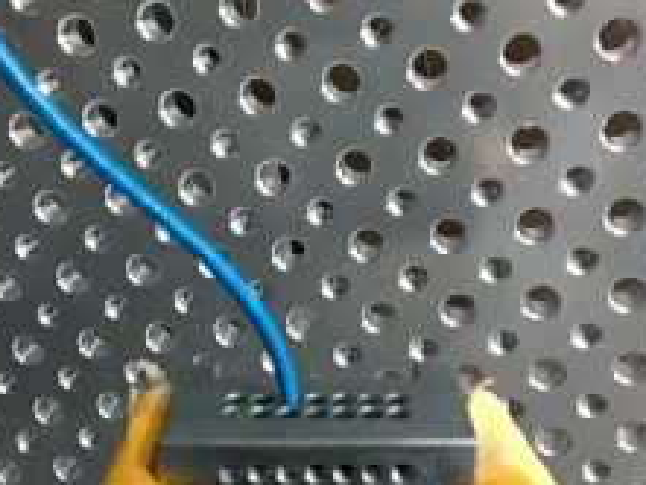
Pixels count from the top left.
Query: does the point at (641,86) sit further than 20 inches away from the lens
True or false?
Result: false
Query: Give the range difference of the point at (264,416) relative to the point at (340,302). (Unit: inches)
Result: -4.2 inches
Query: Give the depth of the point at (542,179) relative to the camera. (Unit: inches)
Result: 8.1 inches
